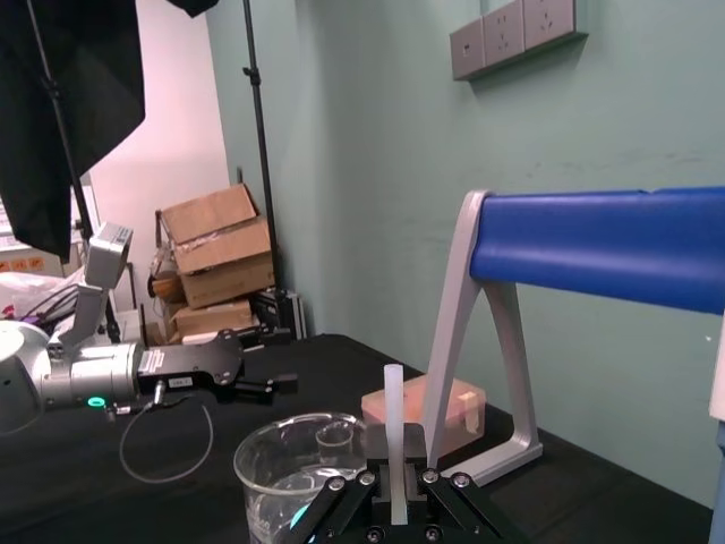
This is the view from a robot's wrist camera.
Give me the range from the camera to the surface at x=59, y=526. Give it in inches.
about 16.0 in

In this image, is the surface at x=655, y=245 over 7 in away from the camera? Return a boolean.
true

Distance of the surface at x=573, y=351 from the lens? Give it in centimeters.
about 75.8 cm

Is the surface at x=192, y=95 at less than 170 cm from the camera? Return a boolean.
false

